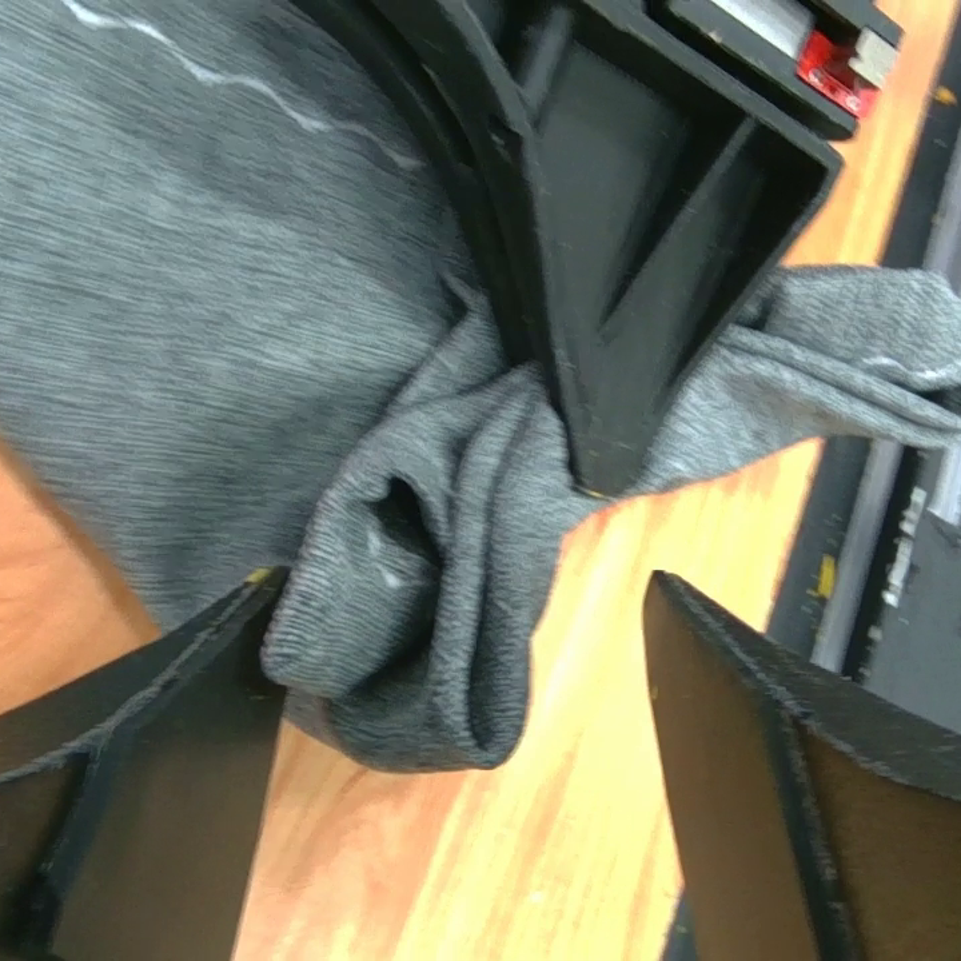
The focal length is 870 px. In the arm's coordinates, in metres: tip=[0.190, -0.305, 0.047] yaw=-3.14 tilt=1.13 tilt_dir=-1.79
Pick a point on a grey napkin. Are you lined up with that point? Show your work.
Grey napkin: pixel (136, 191)
Going straight down, the gripper lands at: (468, 598)
Offset right in the picture ≈ -0.059 m
Offset up in the picture ≈ 0.079 m
Picture right, in the arm's axes = (cos(yaw), sin(yaw)) = (cos(-3.14), sin(-3.14)) = (-1.000, -0.002)
Picture up, in the arm's axes = (-sin(yaw), cos(yaw)) = (0.002, -1.000)
Move = offset right · picture right + offset up · picture up = -0.059 · (-1.000, -0.002) + 0.079 · (0.002, -1.000) = (0.059, -0.079) m
Goal = tip + move = (0.190, -0.305) + (0.059, -0.079) = (0.249, -0.384) m
Distance to move = √(0.059² + (-0.079)²) = 0.099 m
Lined up (within 0.02 m)? 0.099 ≥ 0.02, so no
